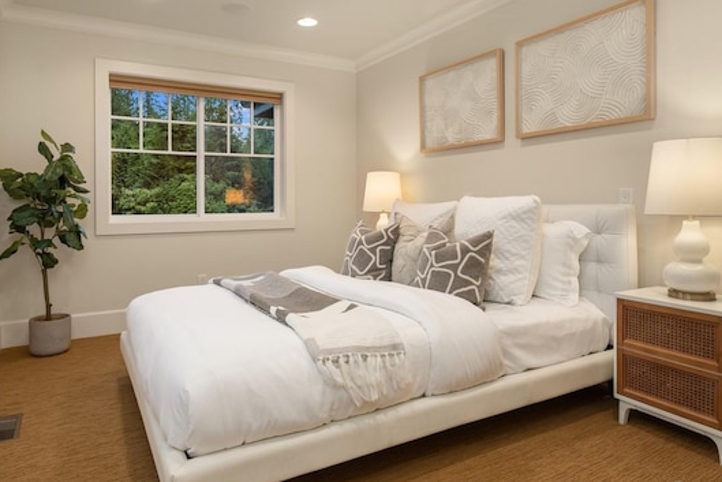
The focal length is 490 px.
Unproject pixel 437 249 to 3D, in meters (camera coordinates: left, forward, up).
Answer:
(-0.41, 2.69, -0.04)

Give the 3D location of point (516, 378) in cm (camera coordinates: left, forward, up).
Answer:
(-70, 227, -62)

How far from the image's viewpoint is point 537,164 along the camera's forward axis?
10.7 feet

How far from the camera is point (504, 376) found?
89.3 inches

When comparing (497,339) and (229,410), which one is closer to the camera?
(229,410)

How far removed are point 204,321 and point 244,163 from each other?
2850mm

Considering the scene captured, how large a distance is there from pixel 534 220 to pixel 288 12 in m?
2.42

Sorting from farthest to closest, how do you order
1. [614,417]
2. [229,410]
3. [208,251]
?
[208,251]
[614,417]
[229,410]

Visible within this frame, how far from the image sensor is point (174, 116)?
14.0 ft

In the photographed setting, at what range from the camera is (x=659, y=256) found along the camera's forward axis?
264 cm

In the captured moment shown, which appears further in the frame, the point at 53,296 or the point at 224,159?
the point at 224,159

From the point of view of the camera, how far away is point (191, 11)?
11.7 feet

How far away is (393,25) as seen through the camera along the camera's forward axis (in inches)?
156

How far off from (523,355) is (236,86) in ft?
11.2

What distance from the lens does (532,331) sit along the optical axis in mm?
2369

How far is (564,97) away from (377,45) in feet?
6.62

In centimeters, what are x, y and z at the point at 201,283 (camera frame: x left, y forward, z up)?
(143, 428, -38)

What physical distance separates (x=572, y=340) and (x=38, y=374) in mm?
3151

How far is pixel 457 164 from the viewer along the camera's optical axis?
3.86 meters

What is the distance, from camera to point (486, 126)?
356 cm

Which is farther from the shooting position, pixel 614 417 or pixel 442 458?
pixel 614 417

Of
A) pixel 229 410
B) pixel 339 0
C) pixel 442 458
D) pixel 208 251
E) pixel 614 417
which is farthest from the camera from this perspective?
pixel 208 251

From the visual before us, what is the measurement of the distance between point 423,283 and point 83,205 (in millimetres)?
2585
